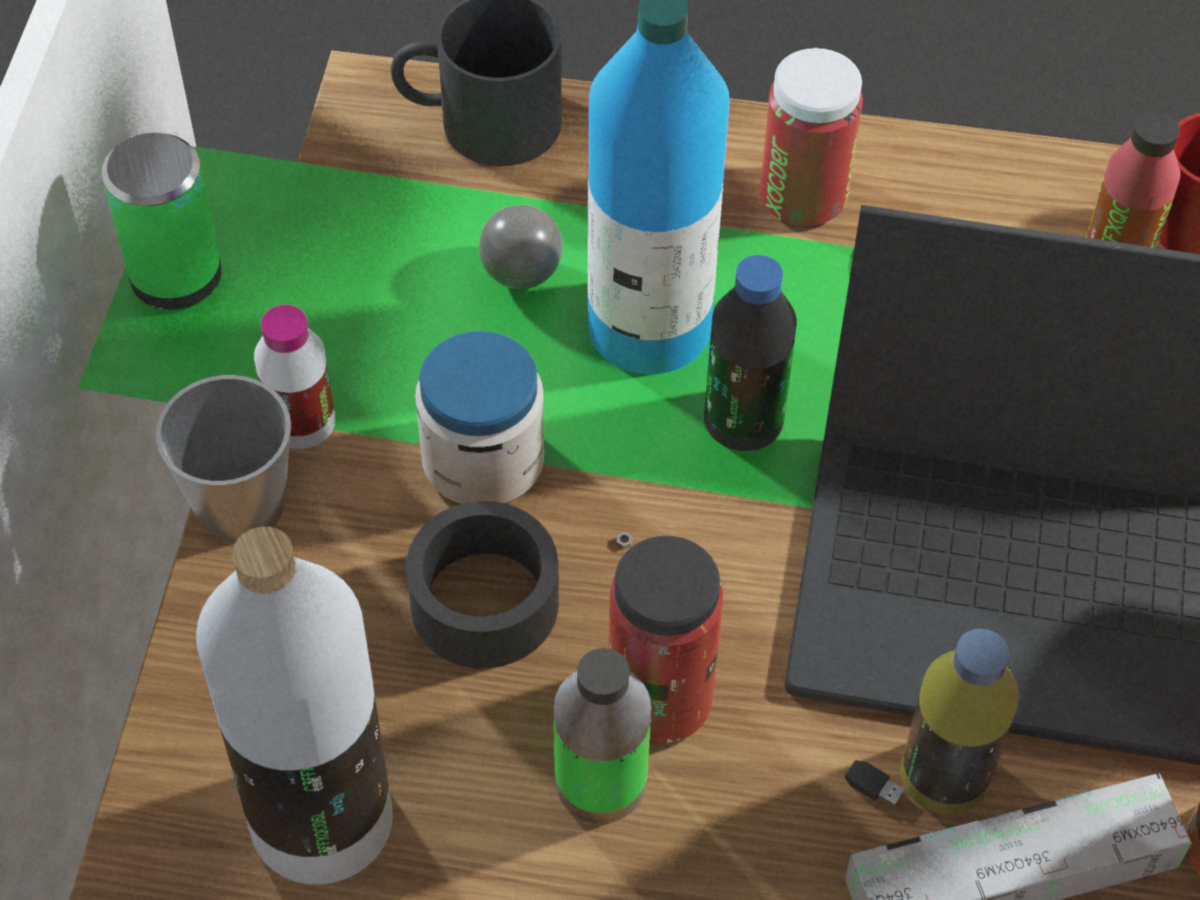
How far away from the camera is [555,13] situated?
9.099ft

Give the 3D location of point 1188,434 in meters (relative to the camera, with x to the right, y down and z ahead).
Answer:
(0.388, -0.010, 1.471)

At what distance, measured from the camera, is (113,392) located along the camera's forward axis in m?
1.555

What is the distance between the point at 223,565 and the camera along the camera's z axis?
58.12 inches

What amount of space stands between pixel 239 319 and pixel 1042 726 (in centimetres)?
62.8

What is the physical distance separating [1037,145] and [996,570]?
0.392 metres

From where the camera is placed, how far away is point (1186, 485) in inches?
58.97

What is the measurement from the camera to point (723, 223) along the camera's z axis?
164.6cm

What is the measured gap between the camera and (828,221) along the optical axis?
1.648 m

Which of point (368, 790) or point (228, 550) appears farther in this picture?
point (228, 550)

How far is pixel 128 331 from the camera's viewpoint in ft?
5.200

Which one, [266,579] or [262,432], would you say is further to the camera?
[262,432]

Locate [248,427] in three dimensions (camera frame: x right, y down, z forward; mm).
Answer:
(-234, -15, 1486)

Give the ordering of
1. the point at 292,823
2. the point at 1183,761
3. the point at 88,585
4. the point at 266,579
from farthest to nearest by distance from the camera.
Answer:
the point at 88,585 → the point at 1183,761 → the point at 292,823 → the point at 266,579

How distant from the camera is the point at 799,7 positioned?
9.130 ft

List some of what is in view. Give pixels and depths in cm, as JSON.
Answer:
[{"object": "bottle", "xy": [601, 738], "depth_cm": 128.9}]

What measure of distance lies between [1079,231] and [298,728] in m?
0.756

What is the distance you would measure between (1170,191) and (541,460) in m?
0.472
